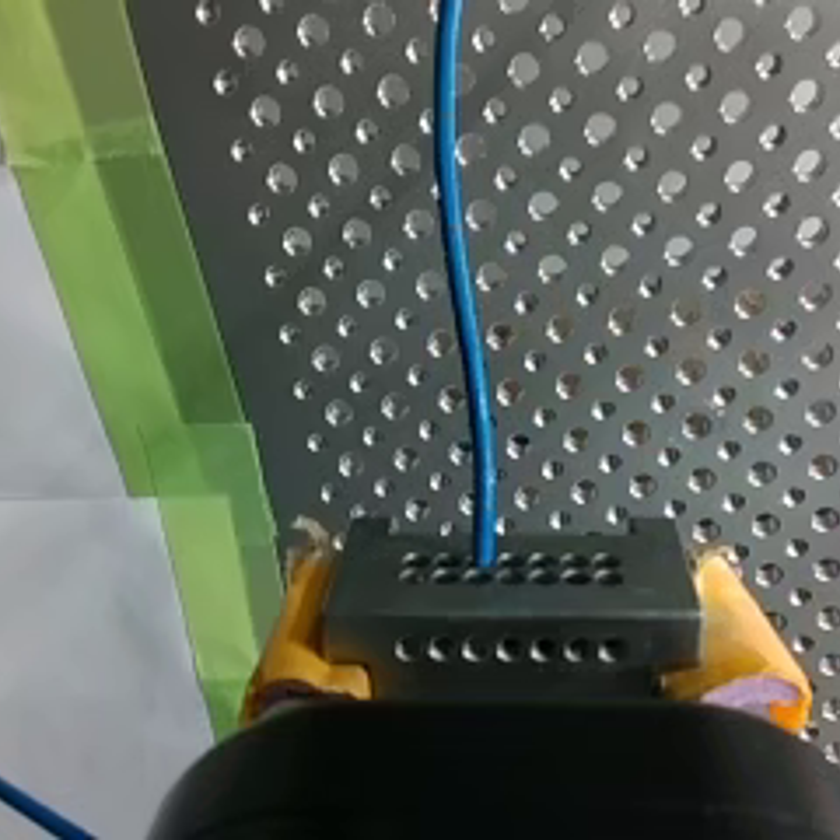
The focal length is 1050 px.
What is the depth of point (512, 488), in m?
0.367
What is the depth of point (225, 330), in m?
0.352
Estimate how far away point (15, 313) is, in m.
0.356
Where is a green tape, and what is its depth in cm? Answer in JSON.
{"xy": [54, 43], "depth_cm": 31.9}
